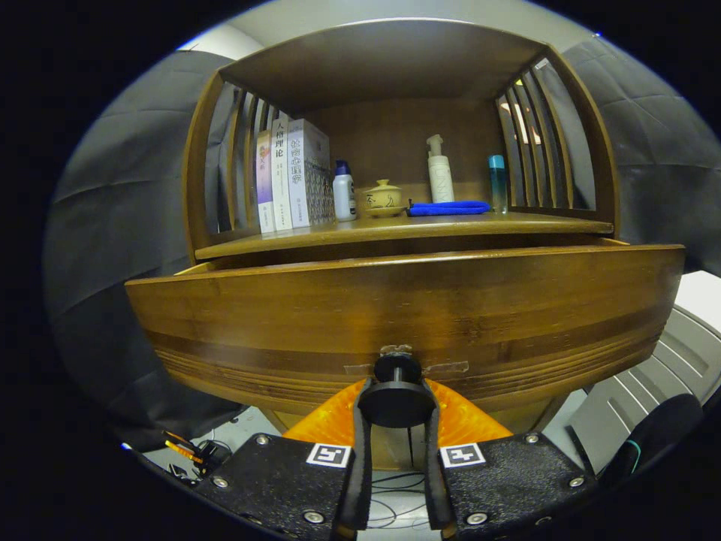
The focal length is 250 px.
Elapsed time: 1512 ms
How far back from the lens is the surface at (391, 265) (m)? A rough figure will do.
From the viewpoint of this photo, the surface at (391, 265) is 0.12 m away.
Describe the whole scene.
A gripper with dark jaws and orange parts is at the dark knob of a wooden cabinet's drawer. On the shelf above are books, a few bottles, a small lidded pot and a flat blue item. Dark fabric hangs on both sides, and cables lie on the floor below.
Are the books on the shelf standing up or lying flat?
Standing up
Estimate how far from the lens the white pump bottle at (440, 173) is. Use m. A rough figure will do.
From the look of it, the white pump bottle at (440, 173) is 0.51 m from the camera.
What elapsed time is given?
1512 ms
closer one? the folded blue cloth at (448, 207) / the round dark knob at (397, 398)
Weighing the folded blue cloth at (448, 207) against the round dark knob at (397, 398) for camera distance, the nearer is the round dark knob.
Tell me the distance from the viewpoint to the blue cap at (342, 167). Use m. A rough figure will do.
From where the picture was taken, the blue cap at (342, 167) is about 0.49 m away.
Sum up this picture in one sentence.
A robot-style gripper is at the knob of a wooden drawer beneath a shelf of books, bottles and a small pot.
